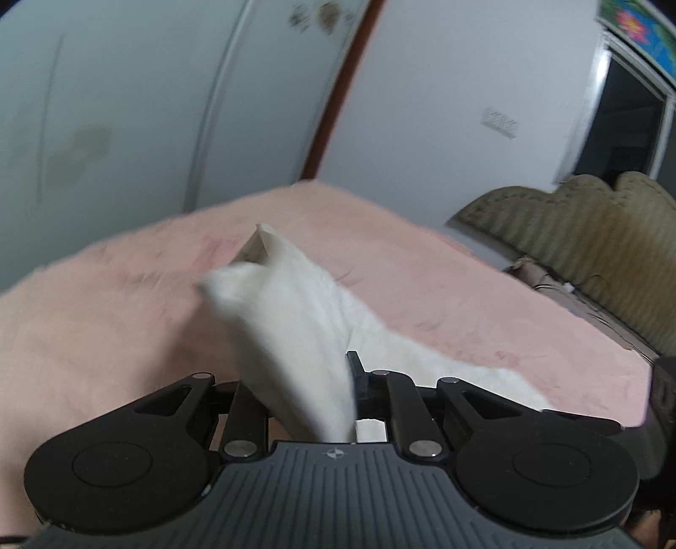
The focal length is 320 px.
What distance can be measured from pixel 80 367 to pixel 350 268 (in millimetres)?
316

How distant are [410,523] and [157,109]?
79.8 cm

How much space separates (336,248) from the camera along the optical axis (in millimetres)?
424

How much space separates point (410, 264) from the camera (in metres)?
0.490

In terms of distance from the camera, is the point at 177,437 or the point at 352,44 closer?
the point at 177,437

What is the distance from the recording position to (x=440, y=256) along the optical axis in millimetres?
594

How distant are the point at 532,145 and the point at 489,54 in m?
0.510

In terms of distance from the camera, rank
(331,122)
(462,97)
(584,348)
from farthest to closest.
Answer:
(331,122) → (462,97) → (584,348)

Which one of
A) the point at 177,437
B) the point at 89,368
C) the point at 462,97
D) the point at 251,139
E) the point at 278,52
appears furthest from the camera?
the point at 462,97

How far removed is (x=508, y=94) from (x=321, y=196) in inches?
49.57

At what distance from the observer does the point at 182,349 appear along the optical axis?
0.188 m

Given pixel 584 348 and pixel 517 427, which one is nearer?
pixel 517 427

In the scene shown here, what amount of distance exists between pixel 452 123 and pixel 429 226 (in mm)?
537

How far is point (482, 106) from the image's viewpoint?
1.207m

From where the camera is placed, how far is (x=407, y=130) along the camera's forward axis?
4.527ft

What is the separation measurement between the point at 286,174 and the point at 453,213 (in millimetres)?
826

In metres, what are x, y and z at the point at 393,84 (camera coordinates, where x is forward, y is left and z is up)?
(1.312, -0.297, 1.001)

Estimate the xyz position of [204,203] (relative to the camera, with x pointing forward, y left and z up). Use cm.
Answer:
(91.9, 41.1, 26.0)

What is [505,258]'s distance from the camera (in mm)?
1399

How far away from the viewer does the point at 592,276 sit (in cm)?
121.0

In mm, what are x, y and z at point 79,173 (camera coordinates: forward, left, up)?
(448, 515, 225)

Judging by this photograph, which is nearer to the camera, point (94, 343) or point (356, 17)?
point (94, 343)

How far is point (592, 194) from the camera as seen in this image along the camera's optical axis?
3.576 ft
